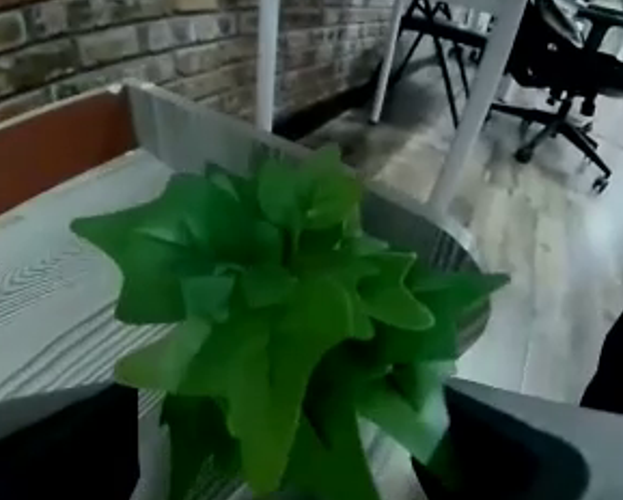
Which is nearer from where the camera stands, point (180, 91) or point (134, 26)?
point (134, 26)

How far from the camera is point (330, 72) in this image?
3.486 ft

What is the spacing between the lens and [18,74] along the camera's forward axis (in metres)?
0.308

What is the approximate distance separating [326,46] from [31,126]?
1016 millimetres

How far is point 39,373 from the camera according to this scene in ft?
0.394

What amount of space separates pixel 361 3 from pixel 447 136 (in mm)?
622

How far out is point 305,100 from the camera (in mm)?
1015

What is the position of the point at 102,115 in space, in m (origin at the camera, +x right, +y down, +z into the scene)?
(-0.163, -0.104, 0.213)

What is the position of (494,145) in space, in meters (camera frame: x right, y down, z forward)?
(0.788, -0.432, 1.267)

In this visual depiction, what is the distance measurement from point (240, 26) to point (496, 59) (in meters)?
0.542

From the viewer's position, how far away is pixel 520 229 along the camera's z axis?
87.7 centimetres

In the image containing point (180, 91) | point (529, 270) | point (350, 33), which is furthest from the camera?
point (350, 33)

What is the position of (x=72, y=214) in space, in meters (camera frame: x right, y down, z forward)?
(-0.166, -0.022, 0.193)

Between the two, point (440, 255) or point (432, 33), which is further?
point (432, 33)

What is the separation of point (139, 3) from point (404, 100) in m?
1.357

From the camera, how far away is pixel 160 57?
498 mm

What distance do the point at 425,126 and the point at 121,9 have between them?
3.963 feet

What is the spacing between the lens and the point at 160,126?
0.224m

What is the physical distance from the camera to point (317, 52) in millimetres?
933

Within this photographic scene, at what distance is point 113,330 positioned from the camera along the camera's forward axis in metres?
0.144

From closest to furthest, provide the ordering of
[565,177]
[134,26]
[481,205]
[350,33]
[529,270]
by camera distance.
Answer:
[134,26]
[529,270]
[481,205]
[350,33]
[565,177]

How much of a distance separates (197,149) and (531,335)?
736 millimetres

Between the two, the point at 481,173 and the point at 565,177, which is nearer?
the point at 481,173
